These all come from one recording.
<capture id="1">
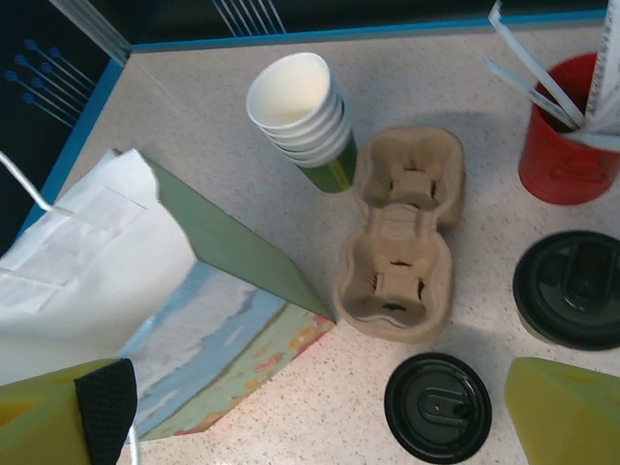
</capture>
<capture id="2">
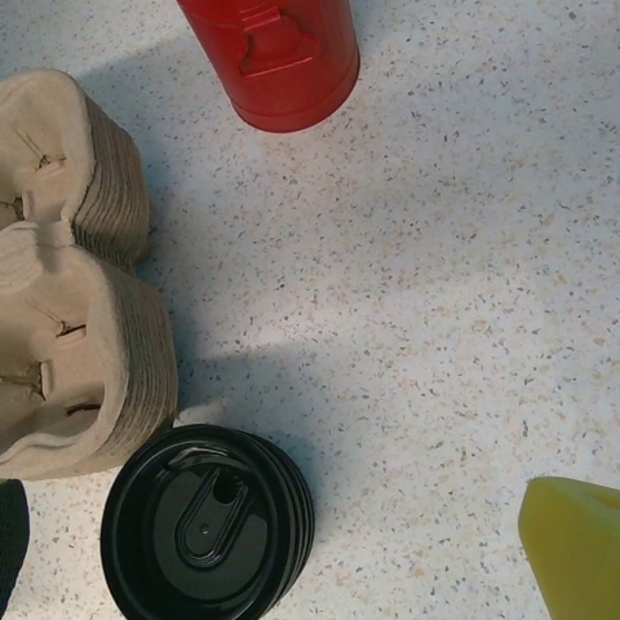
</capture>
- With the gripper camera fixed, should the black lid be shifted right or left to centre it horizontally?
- right
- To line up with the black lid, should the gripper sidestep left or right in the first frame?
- right
